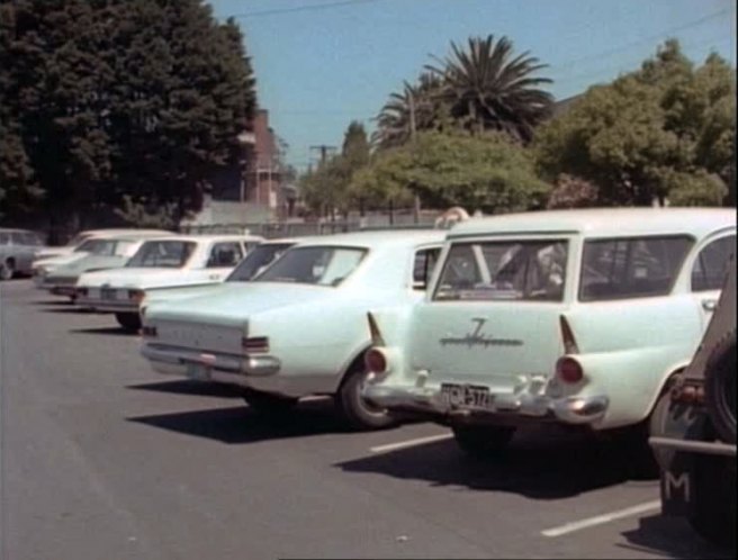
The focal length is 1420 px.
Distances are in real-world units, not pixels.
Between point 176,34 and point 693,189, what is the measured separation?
1826 millimetres

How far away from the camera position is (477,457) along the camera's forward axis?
596cm

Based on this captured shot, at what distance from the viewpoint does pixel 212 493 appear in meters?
5.85

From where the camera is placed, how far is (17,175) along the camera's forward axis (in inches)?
184

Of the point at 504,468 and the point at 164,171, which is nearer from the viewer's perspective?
the point at 164,171

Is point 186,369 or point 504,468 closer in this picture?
point 504,468

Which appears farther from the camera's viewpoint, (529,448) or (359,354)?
(359,354)

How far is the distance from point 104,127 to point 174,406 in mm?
6167

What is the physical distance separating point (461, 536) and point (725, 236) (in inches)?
34.5

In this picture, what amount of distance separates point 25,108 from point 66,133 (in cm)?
16

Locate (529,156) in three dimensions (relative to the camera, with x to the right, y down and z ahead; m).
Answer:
(0.33, -0.26, 2.95)

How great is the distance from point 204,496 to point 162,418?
384 cm

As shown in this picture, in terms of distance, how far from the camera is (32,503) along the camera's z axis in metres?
6.00

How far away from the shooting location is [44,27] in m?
4.19

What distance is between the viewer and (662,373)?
4.86 m

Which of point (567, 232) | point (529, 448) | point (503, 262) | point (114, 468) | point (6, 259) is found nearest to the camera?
point (567, 232)

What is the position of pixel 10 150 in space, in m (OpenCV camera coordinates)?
(-1.13, -0.41, 4.50)

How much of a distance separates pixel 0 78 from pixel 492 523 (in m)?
2.40

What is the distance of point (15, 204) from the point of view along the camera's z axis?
5.21 metres

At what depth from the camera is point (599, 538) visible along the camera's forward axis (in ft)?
8.11

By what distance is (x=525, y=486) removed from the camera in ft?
14.1

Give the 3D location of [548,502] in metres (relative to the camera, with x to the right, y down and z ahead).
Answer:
(0.43, 0.53, 3.39)

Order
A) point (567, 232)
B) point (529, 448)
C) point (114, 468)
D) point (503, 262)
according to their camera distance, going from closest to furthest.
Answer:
point (567, 232) → point (503, 262) → point (529, 448) → point (114, 468)
